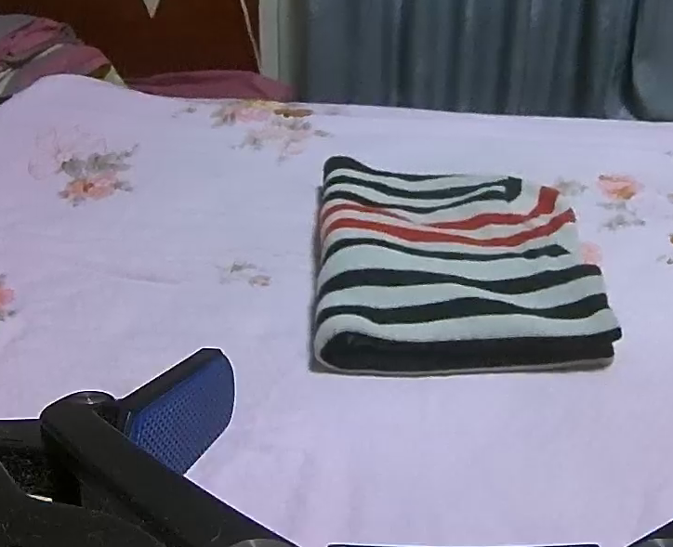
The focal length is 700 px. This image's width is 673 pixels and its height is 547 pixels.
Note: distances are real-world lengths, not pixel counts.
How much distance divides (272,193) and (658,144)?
1.691 ft

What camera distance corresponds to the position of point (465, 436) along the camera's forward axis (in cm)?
45.1

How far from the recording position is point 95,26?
1920mm

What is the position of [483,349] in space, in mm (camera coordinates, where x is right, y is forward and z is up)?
(106, 496, -56)

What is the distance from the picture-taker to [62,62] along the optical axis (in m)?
1.560

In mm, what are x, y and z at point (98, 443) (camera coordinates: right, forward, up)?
(-34, 92, -24)

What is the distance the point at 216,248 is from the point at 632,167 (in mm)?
503

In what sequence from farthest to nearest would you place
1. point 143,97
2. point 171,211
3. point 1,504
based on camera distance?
1. point 143,97
2. point 171,211
3. point 1,504

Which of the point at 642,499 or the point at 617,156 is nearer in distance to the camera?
the point at 642,499

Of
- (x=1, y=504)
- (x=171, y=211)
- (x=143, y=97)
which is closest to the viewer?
(x=1, y=504)

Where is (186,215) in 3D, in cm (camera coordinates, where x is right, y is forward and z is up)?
(-15.7, 71.1, 5.7)

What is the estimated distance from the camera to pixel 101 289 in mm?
599

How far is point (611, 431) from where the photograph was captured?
1.444 ft

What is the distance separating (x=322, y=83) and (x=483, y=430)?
1581mm

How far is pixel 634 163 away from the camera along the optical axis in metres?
0.799

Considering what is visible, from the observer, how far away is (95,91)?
959 mm

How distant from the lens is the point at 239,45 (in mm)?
1892

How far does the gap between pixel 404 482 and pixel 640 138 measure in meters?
0.649

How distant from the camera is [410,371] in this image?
0.505m

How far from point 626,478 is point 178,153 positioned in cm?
63.6

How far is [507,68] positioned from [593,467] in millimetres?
1565

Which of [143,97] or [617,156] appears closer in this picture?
[617,156]

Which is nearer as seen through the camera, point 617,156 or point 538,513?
point 538,513
